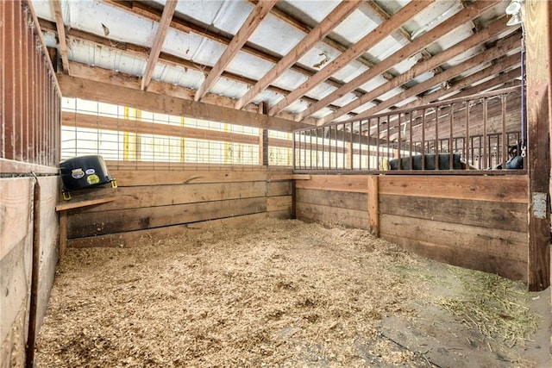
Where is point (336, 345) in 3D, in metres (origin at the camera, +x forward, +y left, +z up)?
(1.06, -0.28, -0.73)

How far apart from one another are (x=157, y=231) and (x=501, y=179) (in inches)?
124

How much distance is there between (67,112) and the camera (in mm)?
2490

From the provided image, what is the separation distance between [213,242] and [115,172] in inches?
47.4

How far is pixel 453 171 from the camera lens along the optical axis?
81.4 inches

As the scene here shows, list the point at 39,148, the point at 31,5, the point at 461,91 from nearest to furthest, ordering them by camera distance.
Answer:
the point at 31,5
the point at 39,148
the point at 461,91

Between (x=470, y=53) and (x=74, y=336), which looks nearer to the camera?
(x=74, y=336)

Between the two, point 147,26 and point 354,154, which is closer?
point 147,26

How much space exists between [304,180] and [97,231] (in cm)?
259

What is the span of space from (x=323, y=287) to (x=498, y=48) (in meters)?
4.04

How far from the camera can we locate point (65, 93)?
7.14 ft

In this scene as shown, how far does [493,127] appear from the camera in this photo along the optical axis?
534 centimetres

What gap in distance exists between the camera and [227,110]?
3.22m

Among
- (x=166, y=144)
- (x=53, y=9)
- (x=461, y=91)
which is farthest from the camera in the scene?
(x=461, y=91)

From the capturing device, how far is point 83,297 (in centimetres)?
139

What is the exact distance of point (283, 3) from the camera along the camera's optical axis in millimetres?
2100

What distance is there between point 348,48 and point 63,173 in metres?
3.06

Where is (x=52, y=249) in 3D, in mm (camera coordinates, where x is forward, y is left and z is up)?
(1494, 1442, -422)

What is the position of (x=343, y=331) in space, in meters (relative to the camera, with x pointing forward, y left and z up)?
(1.14, -0.33, -0.73)

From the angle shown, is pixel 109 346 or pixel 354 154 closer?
pixel 109 346

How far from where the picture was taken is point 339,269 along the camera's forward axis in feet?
6.20

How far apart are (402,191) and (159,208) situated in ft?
8.47

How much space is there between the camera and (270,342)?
3.47 ft
